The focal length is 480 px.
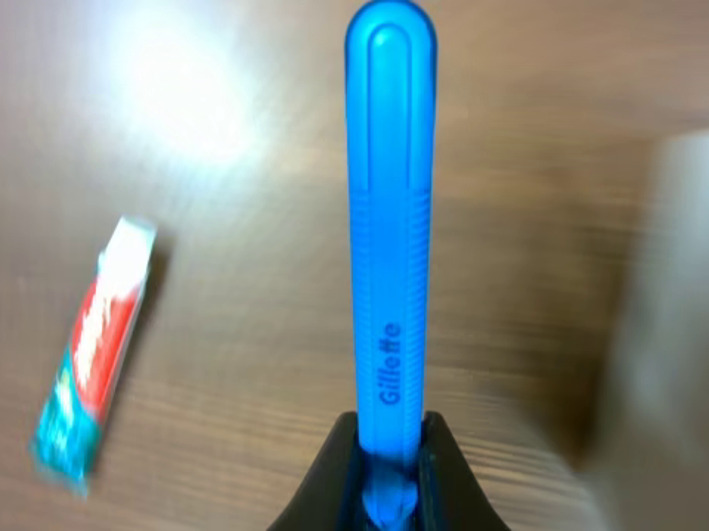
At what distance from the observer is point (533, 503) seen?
0.793 ft

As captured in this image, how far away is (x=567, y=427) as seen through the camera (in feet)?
0.758

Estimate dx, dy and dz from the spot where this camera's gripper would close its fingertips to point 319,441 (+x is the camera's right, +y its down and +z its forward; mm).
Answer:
(-25, 57, 153)

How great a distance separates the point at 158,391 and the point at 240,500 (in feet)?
0.239

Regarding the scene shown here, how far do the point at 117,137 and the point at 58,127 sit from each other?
0.092 feet

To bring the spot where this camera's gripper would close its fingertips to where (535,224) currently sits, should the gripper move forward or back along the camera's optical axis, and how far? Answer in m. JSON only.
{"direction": "forward", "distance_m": 0.119}

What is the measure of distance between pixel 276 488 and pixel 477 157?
0.198 m

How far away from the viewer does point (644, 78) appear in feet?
0.645

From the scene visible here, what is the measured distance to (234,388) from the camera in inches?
9.74

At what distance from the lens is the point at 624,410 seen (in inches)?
8.90

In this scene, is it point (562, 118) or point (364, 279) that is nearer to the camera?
point (364, 279)

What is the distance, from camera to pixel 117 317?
0.748 ft

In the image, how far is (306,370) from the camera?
0.790 ft

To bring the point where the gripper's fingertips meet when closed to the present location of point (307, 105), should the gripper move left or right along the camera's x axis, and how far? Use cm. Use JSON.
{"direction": "left", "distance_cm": 2.7}

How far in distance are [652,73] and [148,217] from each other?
23.6 centimetres

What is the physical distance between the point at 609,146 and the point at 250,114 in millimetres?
161

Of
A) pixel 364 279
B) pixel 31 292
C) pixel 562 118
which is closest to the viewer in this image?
pixel 364 279

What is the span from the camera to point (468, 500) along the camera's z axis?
60 millimetres

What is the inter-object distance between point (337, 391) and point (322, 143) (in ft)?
0.395

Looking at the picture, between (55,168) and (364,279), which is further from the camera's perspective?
(55,168)

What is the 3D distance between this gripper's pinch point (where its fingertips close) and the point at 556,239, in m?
0.154

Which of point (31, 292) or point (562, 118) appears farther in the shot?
point (31, 292)

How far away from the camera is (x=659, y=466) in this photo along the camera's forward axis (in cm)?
23.0

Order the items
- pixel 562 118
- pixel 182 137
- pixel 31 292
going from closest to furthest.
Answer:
1. pixel 562 118
2. pixel 182 137
3. pixel 31 292

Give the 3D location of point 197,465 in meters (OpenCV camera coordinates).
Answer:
(-0.082, 0.105, 0.259)

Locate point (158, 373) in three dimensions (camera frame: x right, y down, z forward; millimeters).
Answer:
(-98, 55, 250)

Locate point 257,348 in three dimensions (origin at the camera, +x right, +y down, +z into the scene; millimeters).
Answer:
(-47, 41, 241)
